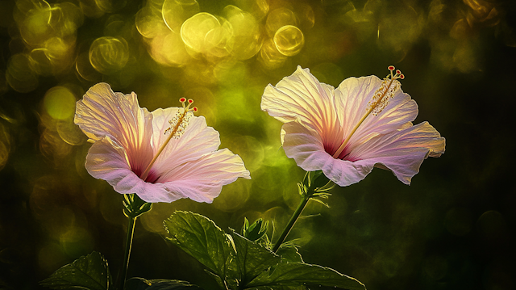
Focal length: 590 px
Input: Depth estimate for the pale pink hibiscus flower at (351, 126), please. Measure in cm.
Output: It's 38.5 centimetres away.
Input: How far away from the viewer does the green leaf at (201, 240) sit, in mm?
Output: 346 millimetres, roughly.
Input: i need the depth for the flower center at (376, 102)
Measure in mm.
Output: It's roughly 376 millimetres from the lens.
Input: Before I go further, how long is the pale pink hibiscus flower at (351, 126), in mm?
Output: It comes to about 119 millimetres.
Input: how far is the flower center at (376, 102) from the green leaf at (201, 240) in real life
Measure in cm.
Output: Around 14.2 centimetres, point to point.
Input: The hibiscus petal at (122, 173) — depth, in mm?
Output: Its depth is about 320 millimetres.
